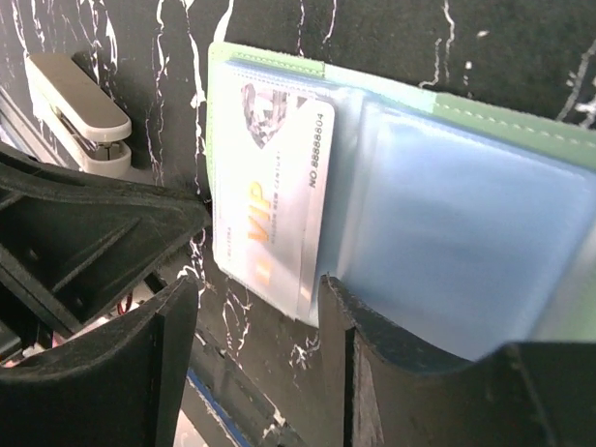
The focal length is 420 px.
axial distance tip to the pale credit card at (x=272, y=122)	0.041 m.
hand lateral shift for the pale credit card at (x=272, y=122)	Right: 0.007 m.
